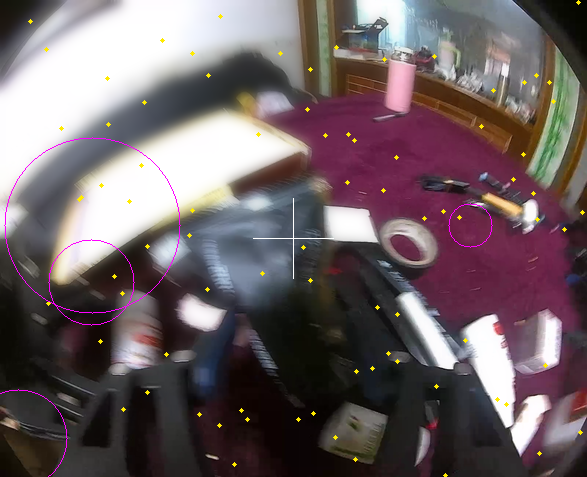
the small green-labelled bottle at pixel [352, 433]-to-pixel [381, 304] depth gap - 0.063 meters
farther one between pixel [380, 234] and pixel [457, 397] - pixel [380, 234]
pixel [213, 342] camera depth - 0.081 meters
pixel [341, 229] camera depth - 0.167 meters
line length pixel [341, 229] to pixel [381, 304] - 0.064 meters
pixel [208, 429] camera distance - 0.112 meters
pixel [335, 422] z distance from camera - 0.095 meters
